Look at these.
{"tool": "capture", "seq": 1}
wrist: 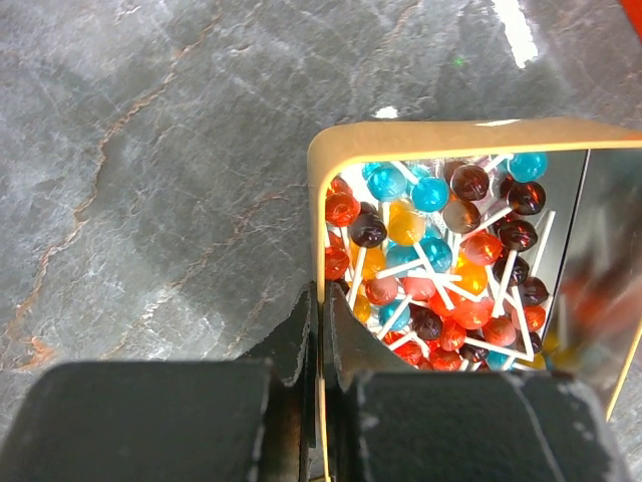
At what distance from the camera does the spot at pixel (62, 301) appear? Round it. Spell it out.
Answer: Seventeen centimetres
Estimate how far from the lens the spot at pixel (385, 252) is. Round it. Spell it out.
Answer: Eighteen centimetres
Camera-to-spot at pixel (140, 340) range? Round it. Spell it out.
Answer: Eighteen centimetres
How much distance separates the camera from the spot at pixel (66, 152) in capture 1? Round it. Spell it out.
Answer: Fifteen centimetres
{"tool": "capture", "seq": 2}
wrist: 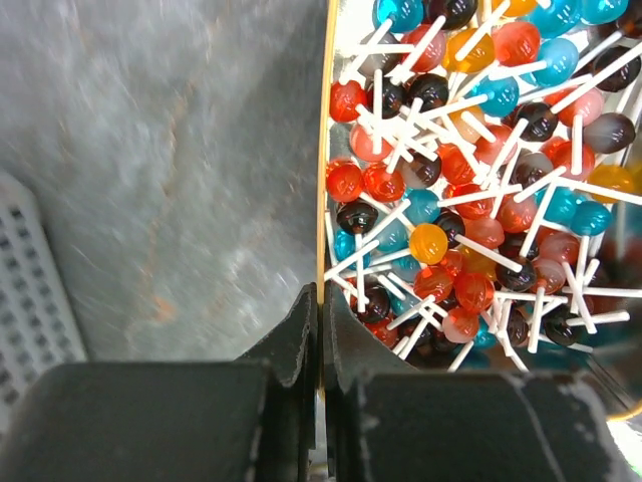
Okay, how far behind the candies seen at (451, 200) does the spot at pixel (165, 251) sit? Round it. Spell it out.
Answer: Six centimetres
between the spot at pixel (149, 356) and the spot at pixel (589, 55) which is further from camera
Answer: The spot at pixel (149, 356)
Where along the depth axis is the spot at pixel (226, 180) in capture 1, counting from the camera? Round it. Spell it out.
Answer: Seventeen centimetres
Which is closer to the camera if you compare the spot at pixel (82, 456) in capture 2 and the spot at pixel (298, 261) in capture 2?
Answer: The spot at pixel (82, 456) in capture 2
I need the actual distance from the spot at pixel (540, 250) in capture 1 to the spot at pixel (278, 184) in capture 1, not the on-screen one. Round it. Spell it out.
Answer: Thirteen centimetres
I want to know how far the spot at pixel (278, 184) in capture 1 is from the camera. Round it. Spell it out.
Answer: Seventeen centimetres
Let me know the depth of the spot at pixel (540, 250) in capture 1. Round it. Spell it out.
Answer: Nineteen centimetres
